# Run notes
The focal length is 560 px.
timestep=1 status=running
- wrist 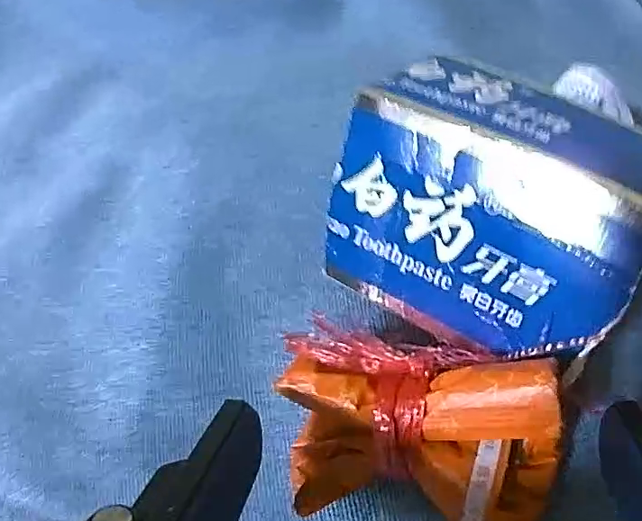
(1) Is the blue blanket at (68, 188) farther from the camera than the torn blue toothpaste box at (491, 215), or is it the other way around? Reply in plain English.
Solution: The blue blanket is farther.
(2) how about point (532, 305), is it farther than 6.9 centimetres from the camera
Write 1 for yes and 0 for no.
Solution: 1
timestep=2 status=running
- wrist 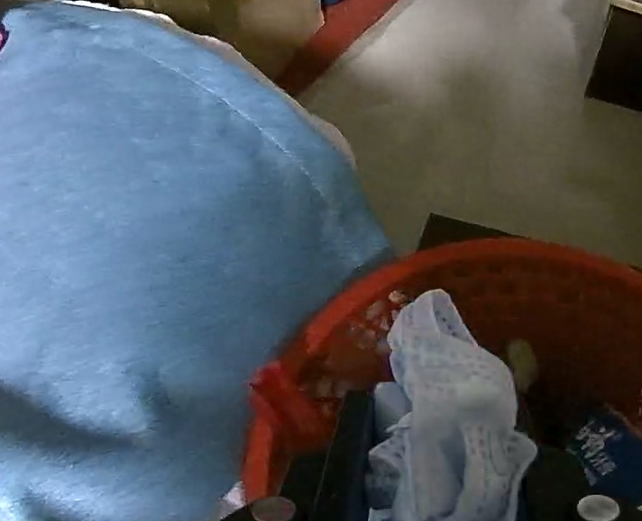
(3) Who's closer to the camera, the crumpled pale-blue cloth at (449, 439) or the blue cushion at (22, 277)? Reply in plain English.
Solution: The nearer one is the crumpled pale-blue cloth.
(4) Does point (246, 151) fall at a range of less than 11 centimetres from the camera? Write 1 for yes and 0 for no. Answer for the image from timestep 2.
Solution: 0
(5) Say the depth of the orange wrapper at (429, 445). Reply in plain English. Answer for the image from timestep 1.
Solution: 11 centimetres or so.
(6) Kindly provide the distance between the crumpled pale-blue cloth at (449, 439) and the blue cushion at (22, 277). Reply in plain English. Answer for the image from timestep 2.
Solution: Looks like 20 centimetres.
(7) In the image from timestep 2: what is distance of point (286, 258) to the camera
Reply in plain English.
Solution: 26 centimetres or so.
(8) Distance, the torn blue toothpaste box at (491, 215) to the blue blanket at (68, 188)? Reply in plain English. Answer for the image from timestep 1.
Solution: About 18 centimetres apart.
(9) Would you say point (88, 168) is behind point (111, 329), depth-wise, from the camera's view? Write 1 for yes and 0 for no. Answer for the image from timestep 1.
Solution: 1
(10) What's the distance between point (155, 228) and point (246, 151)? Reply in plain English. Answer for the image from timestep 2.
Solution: Somewhere around 6 centimetres.
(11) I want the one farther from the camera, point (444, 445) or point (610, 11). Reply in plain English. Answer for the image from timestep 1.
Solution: Point (610, 11), it's more distant.
